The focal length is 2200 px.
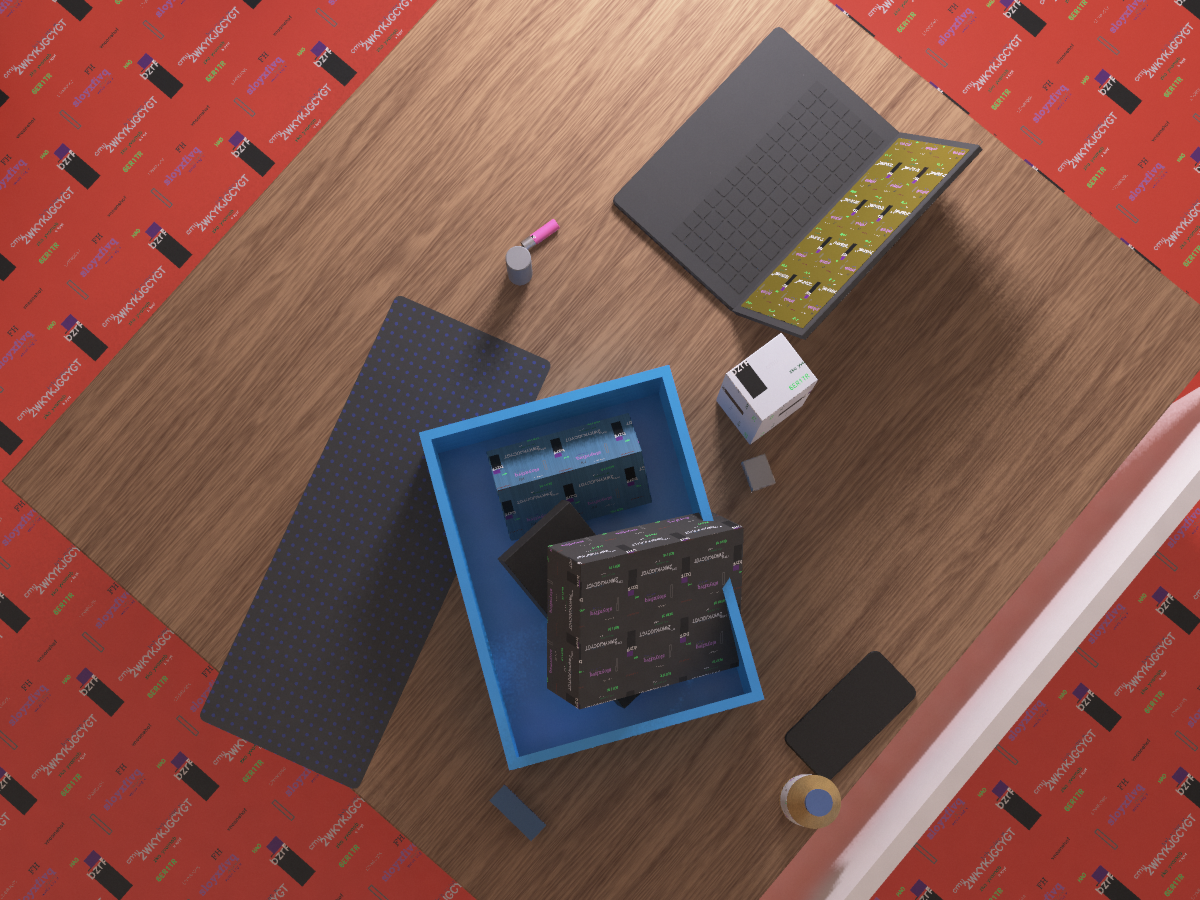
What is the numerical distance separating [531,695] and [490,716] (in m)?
0.06

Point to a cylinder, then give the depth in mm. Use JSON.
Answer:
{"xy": [519, 265], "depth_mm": 2602}

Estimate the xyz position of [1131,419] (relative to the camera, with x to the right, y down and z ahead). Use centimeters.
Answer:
(64.4, -3.7, 266.4)

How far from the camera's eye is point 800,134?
106.21 inches

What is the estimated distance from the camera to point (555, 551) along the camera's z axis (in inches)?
95.49

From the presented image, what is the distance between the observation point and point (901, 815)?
95.24 inches

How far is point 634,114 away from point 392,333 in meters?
0.40

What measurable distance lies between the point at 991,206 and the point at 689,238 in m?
0.38

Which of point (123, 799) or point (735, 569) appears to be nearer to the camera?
point (735, 569)

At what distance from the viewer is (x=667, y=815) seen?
8.512ft

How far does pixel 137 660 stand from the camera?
11.280ft

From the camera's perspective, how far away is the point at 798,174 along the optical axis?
105.93 inches

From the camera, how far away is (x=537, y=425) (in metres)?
2.65

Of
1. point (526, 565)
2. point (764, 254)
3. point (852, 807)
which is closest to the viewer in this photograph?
point (526, 565)

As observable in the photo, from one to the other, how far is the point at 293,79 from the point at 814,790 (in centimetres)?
166.9

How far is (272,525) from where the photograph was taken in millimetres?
2639

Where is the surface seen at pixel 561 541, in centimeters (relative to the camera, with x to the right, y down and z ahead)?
(-4.4, 10.5, 252.8)

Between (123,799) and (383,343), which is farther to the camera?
(123,799)
